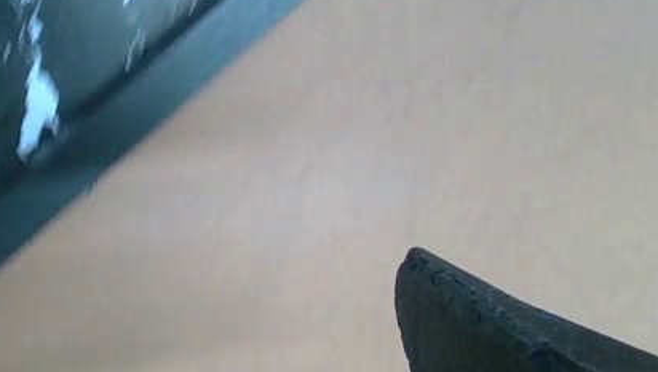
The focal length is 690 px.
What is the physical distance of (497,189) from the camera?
27.9 centimetres

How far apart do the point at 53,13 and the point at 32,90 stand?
2.7 cm

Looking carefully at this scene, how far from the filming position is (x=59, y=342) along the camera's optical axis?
23.2 cm

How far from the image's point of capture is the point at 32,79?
0.739 feet

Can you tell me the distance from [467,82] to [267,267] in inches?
3.89

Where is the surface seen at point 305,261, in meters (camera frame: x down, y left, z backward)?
(0.028, 0.009, -0.258)

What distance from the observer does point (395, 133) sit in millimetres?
258

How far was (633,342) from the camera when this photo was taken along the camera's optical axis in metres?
0.33

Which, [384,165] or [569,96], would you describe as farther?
[569,96]

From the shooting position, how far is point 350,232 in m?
0.26

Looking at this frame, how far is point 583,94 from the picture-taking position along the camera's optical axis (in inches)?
11.10

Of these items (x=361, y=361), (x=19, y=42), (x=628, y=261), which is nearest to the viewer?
(x=19, y=42)

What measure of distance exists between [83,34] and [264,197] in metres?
0.09

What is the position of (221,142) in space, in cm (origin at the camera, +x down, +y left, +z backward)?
(-1.5, 3.7, -23.5)

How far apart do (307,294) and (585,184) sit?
4.69 inches

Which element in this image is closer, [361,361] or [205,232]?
[205,232]

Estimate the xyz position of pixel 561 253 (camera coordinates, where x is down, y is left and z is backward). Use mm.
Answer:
(27, -91, -298)

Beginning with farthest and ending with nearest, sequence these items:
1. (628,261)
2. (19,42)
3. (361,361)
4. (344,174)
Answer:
(628,261), (361,361), (344,174), (19,42)

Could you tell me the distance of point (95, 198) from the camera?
0.734 feet

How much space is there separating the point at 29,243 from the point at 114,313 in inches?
1.56

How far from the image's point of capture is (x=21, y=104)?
226 millimetres

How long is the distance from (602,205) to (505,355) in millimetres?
213
